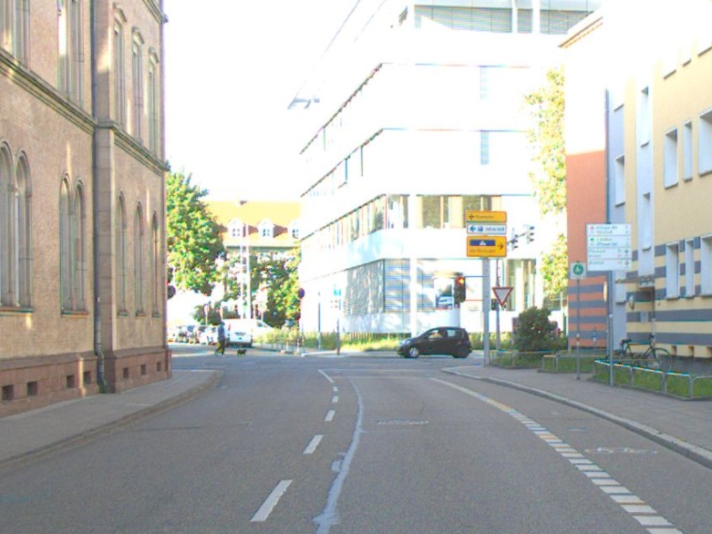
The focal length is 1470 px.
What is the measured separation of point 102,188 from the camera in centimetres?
3462

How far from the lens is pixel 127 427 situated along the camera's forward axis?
78.3ft

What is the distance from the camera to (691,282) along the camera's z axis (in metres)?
36.2

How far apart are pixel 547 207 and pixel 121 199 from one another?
44.9m

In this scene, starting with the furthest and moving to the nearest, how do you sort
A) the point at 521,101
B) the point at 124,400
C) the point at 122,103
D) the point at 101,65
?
the point at 521,101
the point at 122,103
the point at 101,65
the point at 124,400

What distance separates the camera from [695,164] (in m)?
35.5

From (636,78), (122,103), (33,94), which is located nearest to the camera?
(33,94)

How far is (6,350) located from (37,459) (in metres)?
8.19

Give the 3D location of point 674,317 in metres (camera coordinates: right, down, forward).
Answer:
(8.23, 1.25, 37.61)

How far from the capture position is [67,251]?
32.1 m

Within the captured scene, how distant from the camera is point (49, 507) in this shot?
515 inches

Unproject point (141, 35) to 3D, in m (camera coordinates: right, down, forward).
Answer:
(-5.61, -5.81, 39.58)

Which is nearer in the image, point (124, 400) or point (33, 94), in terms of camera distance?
point (33, 94)

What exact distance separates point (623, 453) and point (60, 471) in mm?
6405

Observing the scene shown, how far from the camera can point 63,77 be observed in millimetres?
32152

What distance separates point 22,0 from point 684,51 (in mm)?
16519

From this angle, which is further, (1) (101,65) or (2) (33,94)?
(1) (101,65)

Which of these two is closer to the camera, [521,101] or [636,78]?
[636,78]

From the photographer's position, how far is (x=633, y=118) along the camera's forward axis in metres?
41.8

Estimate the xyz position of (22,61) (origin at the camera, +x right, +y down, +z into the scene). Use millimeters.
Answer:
(-6196, -3639, 28262)

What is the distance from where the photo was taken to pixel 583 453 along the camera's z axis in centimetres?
1682

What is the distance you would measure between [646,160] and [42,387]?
19.2 m

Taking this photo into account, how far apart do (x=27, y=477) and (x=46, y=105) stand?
14.5 meters
